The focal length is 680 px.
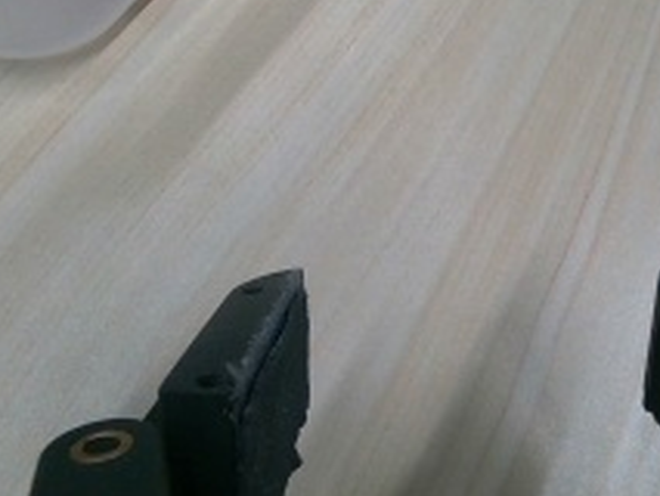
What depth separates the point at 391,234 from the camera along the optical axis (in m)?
0.140

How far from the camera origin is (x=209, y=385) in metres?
0.071

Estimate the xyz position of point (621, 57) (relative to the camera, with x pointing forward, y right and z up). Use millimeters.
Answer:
(162, 73, 48)

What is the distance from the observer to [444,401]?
4.97 inches

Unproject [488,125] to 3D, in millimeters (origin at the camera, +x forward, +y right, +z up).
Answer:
(152, 36, 28)

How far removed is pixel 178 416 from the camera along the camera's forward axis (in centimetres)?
6.9

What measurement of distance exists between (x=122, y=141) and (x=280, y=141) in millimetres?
32

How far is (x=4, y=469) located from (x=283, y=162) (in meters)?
0.076

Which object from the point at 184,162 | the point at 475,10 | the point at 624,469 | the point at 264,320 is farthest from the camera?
the point at 475,10

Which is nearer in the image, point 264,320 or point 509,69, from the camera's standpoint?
point 264,320

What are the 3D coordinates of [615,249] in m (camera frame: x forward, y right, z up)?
(0.140, 0.062, 0.000)

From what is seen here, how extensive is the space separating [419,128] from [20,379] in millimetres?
93

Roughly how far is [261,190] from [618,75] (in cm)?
9.2

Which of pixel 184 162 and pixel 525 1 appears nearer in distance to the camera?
pixel 184 162

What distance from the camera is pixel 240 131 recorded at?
0.149 metres

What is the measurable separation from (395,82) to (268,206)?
0.140ft

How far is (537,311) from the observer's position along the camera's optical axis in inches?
5.28

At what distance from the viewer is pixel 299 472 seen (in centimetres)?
12.0

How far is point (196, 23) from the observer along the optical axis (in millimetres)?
160

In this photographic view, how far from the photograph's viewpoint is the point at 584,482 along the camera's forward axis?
0.120m

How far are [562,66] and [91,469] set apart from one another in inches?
5.51

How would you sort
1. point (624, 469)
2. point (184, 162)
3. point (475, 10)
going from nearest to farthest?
point (624, 469) → point (184, 162) → point (475, 10)

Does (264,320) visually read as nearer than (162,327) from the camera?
Yes
